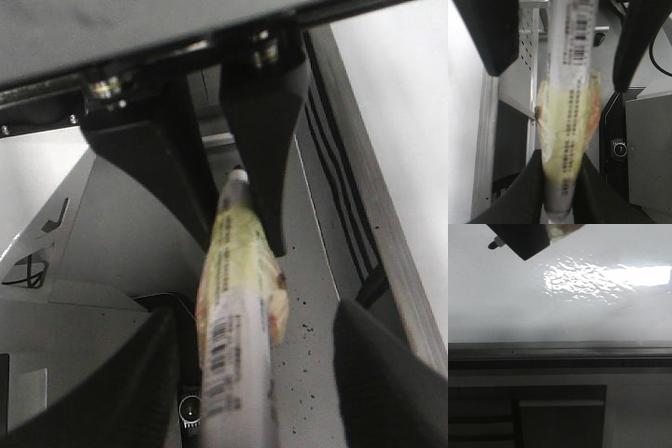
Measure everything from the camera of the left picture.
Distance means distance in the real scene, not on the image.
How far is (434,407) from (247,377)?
36 mm

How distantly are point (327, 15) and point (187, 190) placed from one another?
6.2 cm

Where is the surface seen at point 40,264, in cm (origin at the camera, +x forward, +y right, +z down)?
(57.4, -22.1, 4.9)

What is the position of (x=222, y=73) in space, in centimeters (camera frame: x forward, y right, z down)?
(11.1, 0.0, -3.7)

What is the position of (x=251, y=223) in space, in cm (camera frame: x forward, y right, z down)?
(14.0, 0.8, 0.0)

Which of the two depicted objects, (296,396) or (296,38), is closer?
(296,38)

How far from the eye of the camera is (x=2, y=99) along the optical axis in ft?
0.36

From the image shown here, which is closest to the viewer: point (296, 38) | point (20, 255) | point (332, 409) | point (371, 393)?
point (371, 393)

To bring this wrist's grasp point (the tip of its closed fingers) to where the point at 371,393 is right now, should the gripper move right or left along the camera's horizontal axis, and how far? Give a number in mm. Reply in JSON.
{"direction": "right", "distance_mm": 18}

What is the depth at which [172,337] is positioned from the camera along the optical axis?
0.330 ft

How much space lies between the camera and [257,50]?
10.2 centimetres

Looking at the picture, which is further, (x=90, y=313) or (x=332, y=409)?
(x=332, y=409)

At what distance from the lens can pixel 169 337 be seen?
0.321 feet

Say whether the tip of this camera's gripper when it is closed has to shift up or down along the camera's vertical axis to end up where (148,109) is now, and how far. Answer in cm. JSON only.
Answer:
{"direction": "up", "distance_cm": 5.8}

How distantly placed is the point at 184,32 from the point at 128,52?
1.3 centimetres

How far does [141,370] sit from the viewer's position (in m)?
0.08

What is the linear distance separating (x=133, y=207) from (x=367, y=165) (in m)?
1.04

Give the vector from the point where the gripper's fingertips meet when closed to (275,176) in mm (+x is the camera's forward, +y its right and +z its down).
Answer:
(14, 6, -43)

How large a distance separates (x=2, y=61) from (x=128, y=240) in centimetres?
118.0

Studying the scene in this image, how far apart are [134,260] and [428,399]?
3.910 feet

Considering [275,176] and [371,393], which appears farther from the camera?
[275,176]

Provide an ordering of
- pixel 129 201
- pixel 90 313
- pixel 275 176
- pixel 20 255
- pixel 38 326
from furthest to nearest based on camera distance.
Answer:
1. pixel 129 201
2. pixel 90 313
3. pixel 38 326
4. pixel 20 255
5. pixel 275 176

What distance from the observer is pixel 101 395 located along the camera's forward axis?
77mm

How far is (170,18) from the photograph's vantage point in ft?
0.29

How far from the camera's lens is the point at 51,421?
0.07 m

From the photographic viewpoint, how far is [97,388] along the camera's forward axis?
0.08m

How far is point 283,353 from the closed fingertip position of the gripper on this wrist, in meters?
1.01
